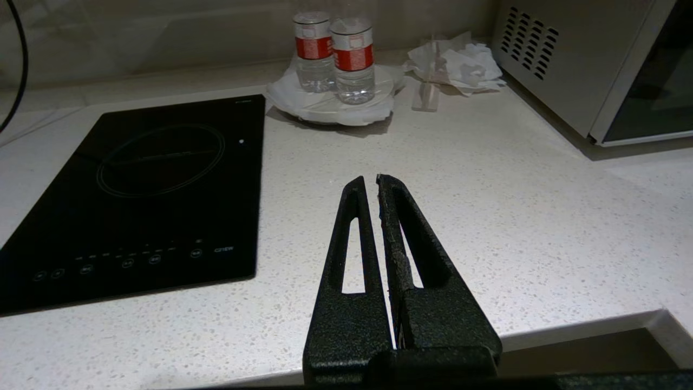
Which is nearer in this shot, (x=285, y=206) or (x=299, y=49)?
(x=285, y=206)

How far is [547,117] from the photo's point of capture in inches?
23.10

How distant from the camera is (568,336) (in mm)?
337

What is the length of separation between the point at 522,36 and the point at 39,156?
0.846 metres

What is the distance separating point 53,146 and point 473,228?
693 millimetres

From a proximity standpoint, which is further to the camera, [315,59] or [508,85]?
[508,85]

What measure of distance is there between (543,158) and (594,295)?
0.747 feet

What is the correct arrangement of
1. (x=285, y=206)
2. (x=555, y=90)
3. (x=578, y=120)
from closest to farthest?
(x=285, y=206) → (x=578, y=120) → (x=555, y=90)

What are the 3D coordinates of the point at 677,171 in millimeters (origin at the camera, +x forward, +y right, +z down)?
(475, 457, -35)

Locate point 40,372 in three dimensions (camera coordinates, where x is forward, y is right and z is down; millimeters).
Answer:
(317, -279, 160)

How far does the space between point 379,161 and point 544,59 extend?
12.71 inches

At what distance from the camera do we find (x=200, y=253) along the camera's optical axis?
15.81 inches

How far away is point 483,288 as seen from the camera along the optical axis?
1.171ft

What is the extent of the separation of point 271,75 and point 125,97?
0.295 metres

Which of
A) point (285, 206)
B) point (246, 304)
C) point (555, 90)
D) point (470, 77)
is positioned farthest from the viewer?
point (470, 77)

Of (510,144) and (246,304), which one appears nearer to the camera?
(246,304)

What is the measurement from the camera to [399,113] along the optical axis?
2.022ft

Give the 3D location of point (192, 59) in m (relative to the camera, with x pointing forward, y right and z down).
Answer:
(0.690, -0.307, -0.273)

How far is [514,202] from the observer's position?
445 millimetres

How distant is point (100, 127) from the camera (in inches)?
24.71

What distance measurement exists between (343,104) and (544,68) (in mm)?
333

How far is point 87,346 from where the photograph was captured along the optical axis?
333 mm

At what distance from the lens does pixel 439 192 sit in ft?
1.524
